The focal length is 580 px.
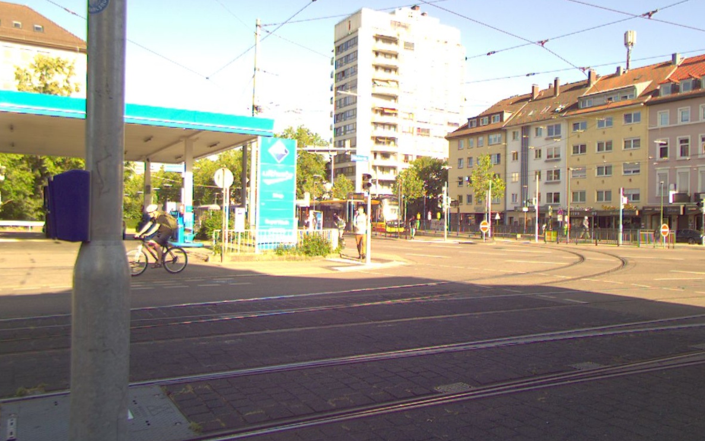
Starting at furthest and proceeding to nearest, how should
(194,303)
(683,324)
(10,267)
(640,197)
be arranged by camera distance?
(640,197) → (10,267) → (194,303) → (683,324)

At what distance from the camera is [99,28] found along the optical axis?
6.25ft

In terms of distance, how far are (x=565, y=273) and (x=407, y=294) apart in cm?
612

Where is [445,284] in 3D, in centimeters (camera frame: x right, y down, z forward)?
(184, 122, 1156)

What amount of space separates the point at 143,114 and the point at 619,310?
18.2m

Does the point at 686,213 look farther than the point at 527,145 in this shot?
No

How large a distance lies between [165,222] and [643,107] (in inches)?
2429

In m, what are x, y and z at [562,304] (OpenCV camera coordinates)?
(3.30, 1.26, 9.15)

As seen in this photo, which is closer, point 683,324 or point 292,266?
point 683,324

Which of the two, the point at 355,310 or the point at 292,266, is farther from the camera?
the point at 292,266

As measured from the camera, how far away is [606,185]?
6735 cm

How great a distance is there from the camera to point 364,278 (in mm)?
12889

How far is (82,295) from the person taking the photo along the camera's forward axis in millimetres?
9967

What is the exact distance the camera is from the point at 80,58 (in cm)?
156

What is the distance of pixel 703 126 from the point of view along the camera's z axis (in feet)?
189

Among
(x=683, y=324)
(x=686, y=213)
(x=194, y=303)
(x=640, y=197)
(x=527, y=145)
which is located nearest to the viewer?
(x=683, y=324)

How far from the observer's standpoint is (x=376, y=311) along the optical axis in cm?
831

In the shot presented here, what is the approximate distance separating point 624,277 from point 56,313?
11810 mm

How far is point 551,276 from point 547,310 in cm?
563

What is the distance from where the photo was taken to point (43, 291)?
1064 cm

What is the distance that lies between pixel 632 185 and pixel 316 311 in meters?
64.8

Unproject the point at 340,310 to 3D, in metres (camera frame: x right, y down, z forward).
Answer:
(-0.16, 1.21, 8.24)

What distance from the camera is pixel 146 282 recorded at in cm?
1236
